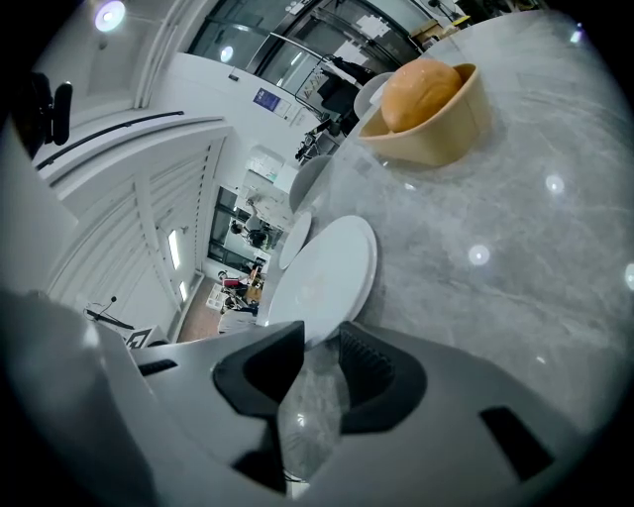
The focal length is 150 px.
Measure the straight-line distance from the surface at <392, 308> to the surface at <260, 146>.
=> approximately 327.8 cm
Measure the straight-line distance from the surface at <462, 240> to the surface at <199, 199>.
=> approximately 446.0 cm
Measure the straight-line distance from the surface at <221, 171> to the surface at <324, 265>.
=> approximately 383.2 cm
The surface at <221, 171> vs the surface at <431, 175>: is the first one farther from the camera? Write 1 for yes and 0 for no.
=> 1
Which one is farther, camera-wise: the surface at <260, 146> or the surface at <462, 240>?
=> the surface at <260, 146>
